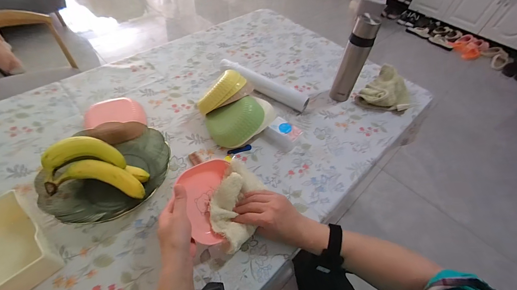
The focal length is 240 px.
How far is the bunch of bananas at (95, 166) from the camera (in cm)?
47.4
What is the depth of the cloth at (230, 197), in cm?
45.7
